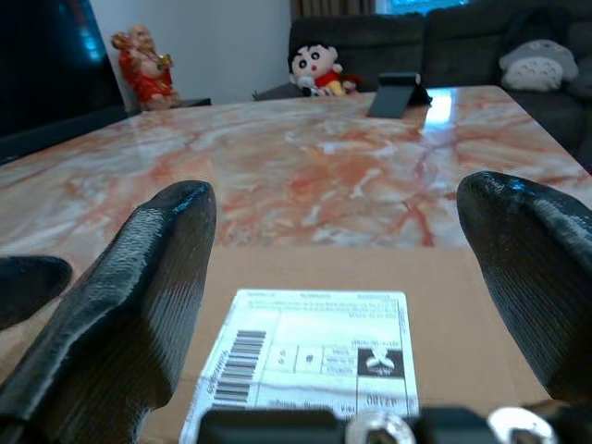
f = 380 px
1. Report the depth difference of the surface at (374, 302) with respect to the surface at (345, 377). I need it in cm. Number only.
4.3
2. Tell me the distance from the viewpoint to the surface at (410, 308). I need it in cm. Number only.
21.2
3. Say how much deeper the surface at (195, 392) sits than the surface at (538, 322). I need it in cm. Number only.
10.8
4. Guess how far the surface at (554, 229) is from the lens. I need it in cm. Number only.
6.5
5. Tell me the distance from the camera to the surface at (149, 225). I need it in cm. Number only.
6.7
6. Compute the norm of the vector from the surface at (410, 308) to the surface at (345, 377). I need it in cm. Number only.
6.2
